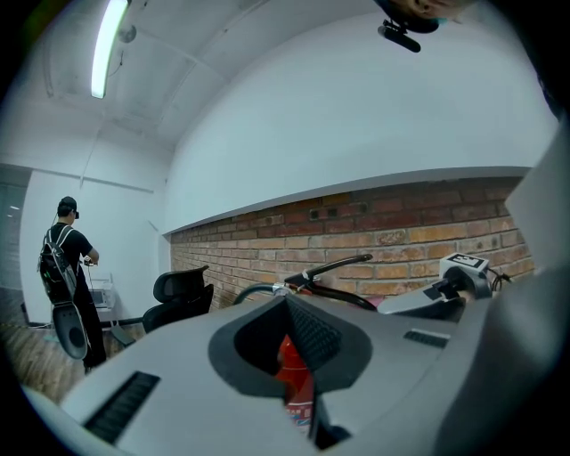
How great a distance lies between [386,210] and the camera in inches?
16.22

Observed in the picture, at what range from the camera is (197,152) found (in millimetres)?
1081

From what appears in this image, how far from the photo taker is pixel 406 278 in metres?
0.353

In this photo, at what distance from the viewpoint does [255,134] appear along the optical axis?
0.604 metres

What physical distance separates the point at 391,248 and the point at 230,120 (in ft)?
4.017

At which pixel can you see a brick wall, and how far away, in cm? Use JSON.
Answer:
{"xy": [401, 232], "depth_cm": 38.0}

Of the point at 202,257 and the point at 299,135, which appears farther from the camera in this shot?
the point at 202,257

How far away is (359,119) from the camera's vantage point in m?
0.334

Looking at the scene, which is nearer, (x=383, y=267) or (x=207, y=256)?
(x=383, y=267)

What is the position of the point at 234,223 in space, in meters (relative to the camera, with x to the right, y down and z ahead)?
(-0.326, -0.038, 0.852)

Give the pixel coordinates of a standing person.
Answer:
(66,266)

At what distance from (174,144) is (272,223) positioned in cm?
295.5

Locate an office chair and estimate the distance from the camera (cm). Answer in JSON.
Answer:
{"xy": [178, 297], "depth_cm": 50.2}

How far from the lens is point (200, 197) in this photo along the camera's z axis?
87.7 centimetres

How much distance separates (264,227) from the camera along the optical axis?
70.8 centimetres

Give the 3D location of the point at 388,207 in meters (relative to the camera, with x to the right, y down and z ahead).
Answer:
(0.374, -0.079, 0.409)

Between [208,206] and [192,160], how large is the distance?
30.55 inches

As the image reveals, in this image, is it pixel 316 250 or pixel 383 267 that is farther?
pixel 316 250

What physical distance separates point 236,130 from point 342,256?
36.56 inches

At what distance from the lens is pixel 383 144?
0.301 meters

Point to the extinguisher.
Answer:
[293, 374]
